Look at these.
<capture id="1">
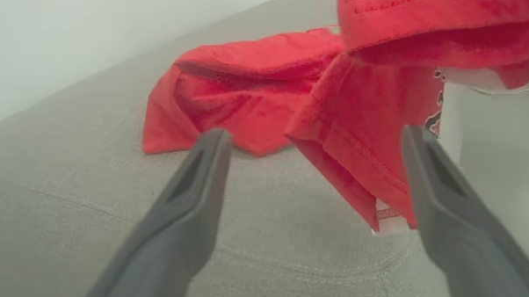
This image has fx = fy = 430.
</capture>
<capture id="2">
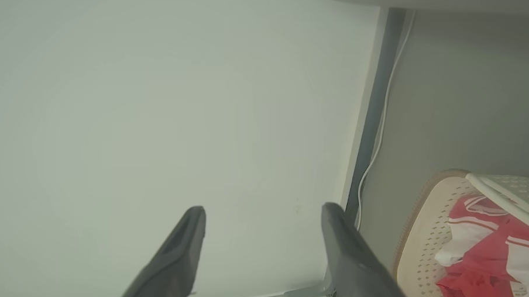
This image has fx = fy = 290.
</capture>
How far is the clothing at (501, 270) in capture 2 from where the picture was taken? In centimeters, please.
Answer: 39.0 cm
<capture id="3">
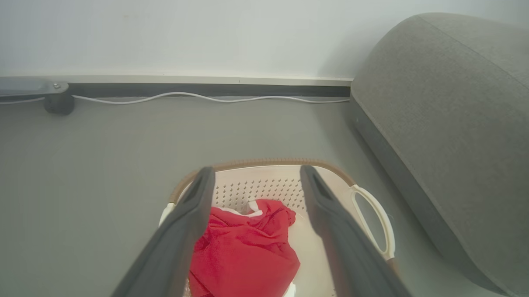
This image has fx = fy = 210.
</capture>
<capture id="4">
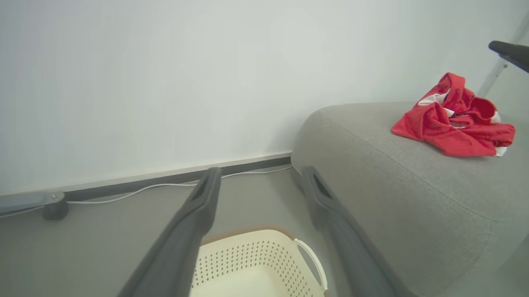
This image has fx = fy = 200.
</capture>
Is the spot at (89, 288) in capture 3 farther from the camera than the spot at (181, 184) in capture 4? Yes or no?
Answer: no
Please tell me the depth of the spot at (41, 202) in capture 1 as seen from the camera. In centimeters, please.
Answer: 45.7 cm
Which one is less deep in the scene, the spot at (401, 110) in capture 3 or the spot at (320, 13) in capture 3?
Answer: the spot at (401, 110) in capture 3
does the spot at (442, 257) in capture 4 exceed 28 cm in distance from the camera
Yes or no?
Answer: yes
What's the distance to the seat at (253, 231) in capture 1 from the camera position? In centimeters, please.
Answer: 38.0 cm
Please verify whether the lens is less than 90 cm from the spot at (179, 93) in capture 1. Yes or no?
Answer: yes
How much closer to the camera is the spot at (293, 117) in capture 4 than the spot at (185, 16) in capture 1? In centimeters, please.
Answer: 22.5 cm
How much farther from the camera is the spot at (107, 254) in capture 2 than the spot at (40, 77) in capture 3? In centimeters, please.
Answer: 29.7 cm
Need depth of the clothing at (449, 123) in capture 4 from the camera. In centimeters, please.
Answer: 46.0 cm
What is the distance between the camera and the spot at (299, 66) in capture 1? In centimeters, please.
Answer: 45.1 cm
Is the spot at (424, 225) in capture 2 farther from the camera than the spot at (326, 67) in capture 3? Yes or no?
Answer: no
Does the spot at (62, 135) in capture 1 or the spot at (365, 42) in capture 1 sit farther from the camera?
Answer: the spot at (62, 135) in capture 1
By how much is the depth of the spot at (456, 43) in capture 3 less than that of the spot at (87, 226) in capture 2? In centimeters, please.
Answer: 37.8 cm
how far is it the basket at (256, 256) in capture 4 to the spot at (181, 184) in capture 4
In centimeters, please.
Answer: 40.3 cm
